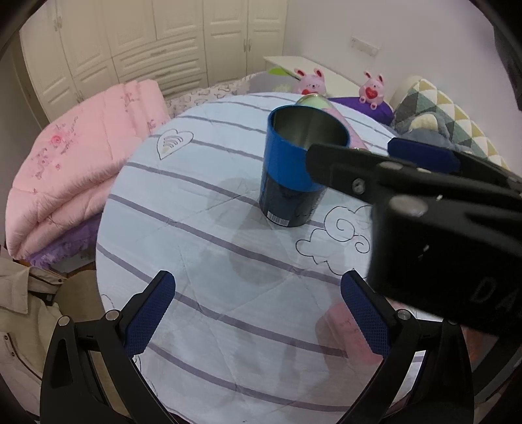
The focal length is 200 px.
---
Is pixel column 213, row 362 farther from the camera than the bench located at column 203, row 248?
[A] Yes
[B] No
[B] No
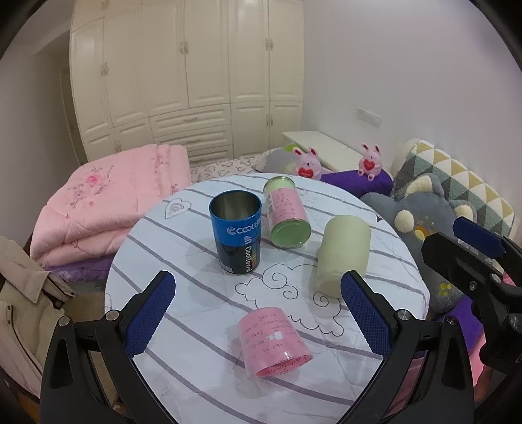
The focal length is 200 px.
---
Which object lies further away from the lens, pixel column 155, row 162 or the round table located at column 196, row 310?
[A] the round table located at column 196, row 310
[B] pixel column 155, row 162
[B] pixel column 155, row 162
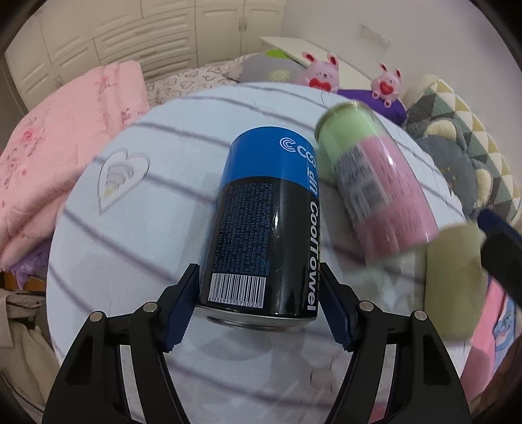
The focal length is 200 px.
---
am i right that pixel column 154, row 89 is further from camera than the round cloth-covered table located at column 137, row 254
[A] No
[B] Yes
[B] Yes
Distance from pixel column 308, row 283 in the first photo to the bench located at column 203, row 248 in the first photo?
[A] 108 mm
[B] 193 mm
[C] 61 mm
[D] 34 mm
[A] 108 mm
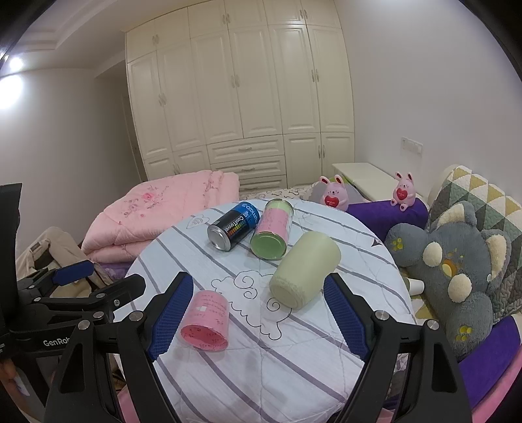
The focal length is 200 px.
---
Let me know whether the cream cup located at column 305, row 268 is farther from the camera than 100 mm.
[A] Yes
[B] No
[A] Yes
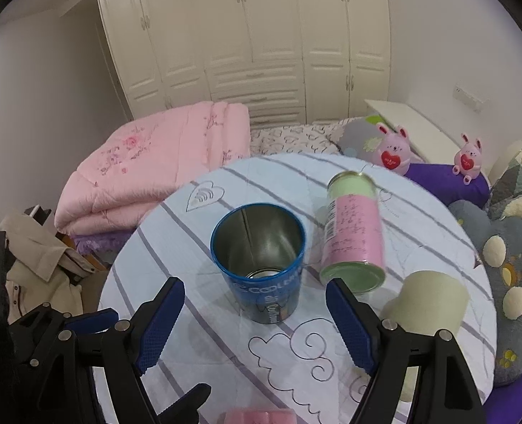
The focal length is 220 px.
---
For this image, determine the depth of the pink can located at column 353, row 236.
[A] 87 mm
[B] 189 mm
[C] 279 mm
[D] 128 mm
[B] 189 mm
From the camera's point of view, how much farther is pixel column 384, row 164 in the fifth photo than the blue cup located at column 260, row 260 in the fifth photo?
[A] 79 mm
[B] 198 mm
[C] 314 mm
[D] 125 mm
[C] 314 mm
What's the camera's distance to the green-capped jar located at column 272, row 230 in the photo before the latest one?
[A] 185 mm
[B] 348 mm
[B] 348 mm
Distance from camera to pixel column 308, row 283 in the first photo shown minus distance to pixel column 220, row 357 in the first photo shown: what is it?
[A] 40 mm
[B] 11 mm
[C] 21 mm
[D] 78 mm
[A] 40 mm
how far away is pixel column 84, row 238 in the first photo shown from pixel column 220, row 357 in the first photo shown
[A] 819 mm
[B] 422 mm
[A] 819 mm
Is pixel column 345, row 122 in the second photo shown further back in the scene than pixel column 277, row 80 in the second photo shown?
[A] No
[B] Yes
[A] No
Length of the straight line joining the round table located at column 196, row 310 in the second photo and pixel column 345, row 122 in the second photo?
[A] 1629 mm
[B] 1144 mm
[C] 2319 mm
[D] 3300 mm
[A] 1629 mm
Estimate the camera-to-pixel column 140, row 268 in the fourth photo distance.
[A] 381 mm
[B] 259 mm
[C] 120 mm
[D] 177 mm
[A] 381 mm
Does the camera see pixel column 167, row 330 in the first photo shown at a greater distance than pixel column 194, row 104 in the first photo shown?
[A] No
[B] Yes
[A] No
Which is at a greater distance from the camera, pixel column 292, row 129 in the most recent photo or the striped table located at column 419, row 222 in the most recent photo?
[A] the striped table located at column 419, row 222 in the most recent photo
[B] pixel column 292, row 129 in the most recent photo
[B] pixel column 292, row 129 in the most recent photo
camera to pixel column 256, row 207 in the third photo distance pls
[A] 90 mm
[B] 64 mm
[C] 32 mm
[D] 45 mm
[A] 90 mm
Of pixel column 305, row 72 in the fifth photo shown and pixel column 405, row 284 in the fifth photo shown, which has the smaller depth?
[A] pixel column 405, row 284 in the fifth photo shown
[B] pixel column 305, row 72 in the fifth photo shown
[A] pixel column 405, row 284 in the fifth photo shown
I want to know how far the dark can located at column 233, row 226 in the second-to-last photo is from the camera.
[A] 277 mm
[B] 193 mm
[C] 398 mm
[C] 398 mm
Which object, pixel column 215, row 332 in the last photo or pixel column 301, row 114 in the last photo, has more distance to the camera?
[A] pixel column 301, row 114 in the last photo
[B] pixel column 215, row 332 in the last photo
[A] pixel column 301, row 114 in the last photo
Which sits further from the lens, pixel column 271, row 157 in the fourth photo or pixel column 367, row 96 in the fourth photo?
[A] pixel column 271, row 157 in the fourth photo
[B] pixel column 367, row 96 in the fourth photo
[A] pixel column 271, row 157 in the fourth photo
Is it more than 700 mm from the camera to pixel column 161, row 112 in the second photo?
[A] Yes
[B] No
[A] Yes
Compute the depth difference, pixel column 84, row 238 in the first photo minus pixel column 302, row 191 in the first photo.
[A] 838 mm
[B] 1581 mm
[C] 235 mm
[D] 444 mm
[D] 444 mm
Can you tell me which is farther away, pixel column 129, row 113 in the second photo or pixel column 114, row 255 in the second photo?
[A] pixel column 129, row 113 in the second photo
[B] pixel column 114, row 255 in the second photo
[A] pixel column 129, row 113 in the second photo
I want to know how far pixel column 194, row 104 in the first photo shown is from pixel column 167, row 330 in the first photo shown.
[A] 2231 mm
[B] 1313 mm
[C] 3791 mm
[B] 1313 mm
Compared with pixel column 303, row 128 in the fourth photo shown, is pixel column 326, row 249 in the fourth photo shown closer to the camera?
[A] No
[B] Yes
[B] Yes
